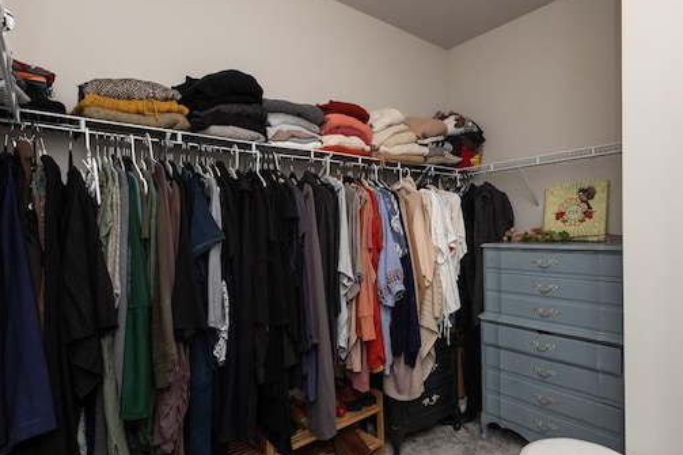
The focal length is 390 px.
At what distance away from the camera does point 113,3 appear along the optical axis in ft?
6.37

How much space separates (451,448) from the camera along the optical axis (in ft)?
7.38

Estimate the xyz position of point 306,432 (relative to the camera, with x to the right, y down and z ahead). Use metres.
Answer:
(-0.17, 1.05, 1.97)

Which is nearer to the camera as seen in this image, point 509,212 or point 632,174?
point 632,174

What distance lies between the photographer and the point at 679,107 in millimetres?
1215

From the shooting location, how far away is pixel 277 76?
2418 millimetres

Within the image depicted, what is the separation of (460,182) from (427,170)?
17.2 inches

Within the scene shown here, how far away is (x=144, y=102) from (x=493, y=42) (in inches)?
97.8

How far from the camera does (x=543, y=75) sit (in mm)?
2587

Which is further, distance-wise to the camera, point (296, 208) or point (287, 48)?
point (287, 48)

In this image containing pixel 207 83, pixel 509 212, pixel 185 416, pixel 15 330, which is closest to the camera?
pixel 15 330

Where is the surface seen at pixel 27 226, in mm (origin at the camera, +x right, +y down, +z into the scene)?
(-1003, -1, 1358)

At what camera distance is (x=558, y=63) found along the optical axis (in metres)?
2.50

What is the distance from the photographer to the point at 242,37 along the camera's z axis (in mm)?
2302

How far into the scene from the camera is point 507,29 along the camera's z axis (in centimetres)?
282

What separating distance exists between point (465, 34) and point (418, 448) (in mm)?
2995

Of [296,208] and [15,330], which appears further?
[296,208]

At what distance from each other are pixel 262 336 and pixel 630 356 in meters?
1.42

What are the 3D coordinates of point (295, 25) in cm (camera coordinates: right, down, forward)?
(-27, -126, 249)

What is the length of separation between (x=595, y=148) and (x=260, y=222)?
1.94 meters

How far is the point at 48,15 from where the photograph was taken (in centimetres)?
180

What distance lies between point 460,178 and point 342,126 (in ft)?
3.88

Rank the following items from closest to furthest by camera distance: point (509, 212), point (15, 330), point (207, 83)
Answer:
point (15, 330) < point (207, 83) < point (509, 212)
